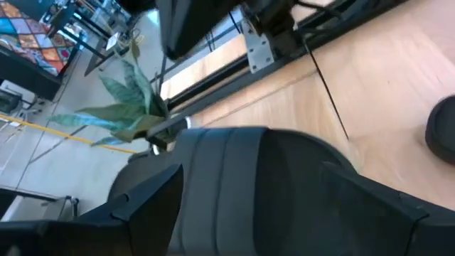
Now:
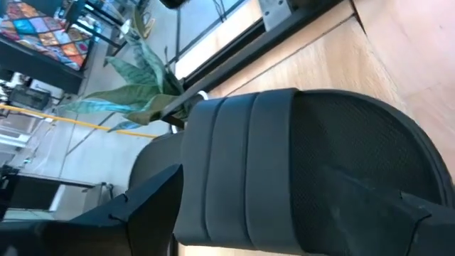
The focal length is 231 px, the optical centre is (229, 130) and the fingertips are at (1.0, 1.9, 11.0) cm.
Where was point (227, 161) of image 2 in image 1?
[205, 185]
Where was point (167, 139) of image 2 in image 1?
[151, 159]
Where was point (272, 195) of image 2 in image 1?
[239, 214]
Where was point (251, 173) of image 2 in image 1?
[224, 198]
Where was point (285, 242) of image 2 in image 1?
[246, 253]
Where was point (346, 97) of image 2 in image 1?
[306, 139]
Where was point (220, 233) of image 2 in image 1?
[193, 246]
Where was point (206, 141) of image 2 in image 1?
[188, 166]
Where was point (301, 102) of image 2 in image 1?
[269, 139]
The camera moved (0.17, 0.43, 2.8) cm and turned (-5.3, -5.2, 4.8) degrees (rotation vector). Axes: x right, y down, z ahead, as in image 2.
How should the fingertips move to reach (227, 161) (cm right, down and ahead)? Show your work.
Match in image 1: (205, 185)
Lens distortion: small
Corrected for the turn = (205, 185) rotated by (5.3, 5.2, -4.8) degrees = (230, 164)
Shift in x = 230 - 227 = 3 px, too small to triangulate
Depth by eye ≈ 13.6 cm
Right of the camera = (x - centre x) · depth / focal length = (227 - 229) · 13.6 / 231 = -0.1 cm
Down from the camera = (y - centre y) · depth / focal length = (161 - 130) · 13.6 / 231 = 1.8 cm
Offset = (right, down, depth) - fingertips = (-0.1, 1.8, 13.6) - (1.0, 1.9, 11.0) = (-1.1, -0.1, 2.6) cm
If I closed now, would that point be between the fingertips? no
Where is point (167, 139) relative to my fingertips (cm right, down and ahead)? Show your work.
Match in image 1: (151, 159)
Lens distortion: small
Corrected for the turn = (151, 159) rotated by (5.3, 5.2, -4.8) degrees = (176, 142)
Shift in x = 176 - 167 = 9 px, too small to triangulate
Depth by eye ≈ 23.9 cm
Right of the camera = (x - centre x) · depth / focal length = (167 - 229) · 23.9 / 231 = -6.4 cm
Down from the camera = (y - centre y) · depth / focal length = (139 - 130) · 23.9 / 231 = 0.9 cm
Offset = (right, down, depth) - fingertips = (-6.4, 0.9, 23.9) - (1.0, 1.9, 11.0) = (-7.4, -1.0, 12.9) cm
If I closed now, would that point be between the fingertips? no
